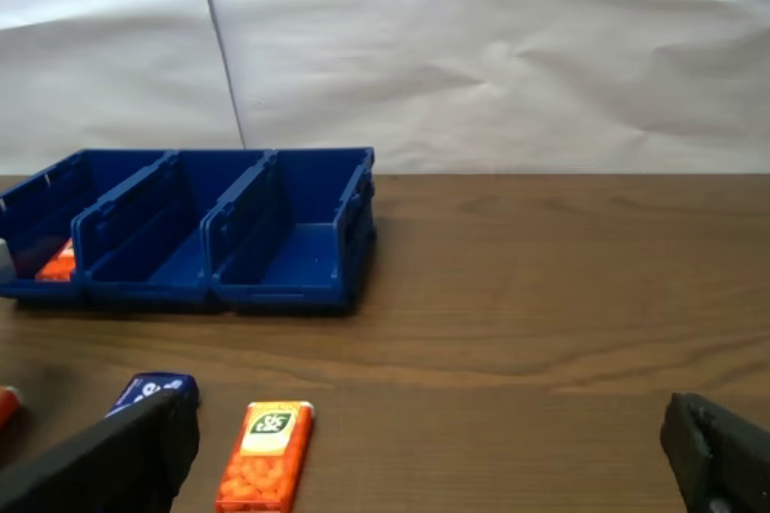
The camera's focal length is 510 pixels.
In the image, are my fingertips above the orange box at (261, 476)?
Yes.
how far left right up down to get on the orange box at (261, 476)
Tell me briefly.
About 3.5 inches to the left and 5.9 inches down.
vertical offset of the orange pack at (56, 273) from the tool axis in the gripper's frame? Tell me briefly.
It's 5.8 inches down in the gripper's frame.
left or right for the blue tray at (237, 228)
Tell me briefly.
Pretty sure it's left.
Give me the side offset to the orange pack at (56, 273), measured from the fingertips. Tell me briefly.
12.6 inches to the left or so.
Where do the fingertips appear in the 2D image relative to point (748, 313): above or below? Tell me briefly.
The fingertips appear below point (748, 313) in the 2D image.
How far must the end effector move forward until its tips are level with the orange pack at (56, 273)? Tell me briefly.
Around 10.8 inches forward.
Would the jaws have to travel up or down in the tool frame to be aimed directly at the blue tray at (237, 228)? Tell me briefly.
Move down.
